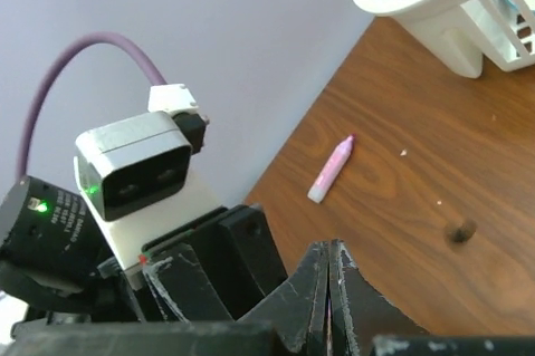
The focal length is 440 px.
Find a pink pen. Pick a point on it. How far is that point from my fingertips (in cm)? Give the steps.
Where the fingertips would meet: pixel (328, 251), depth ≈ 14.9 cm
Pink pen: pixel (340, 155), depth ≈ 57.1 cm
Ahead = object depth − fingertip depth = 57.1 − 14.9 = 42.2 cm
Right of the fingertips ≈ 1.1 cm
Down from the fingertips ≈ -7.4 cm
Straight-line distance = √(ahead² + right² + down²) = √(42.2² + 1.1² + (-7.4)²) = 42.9 cm
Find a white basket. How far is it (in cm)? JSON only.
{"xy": [451, 5], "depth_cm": 35.7}
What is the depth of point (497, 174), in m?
0.423
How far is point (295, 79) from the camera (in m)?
0.686
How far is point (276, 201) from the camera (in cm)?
65.0
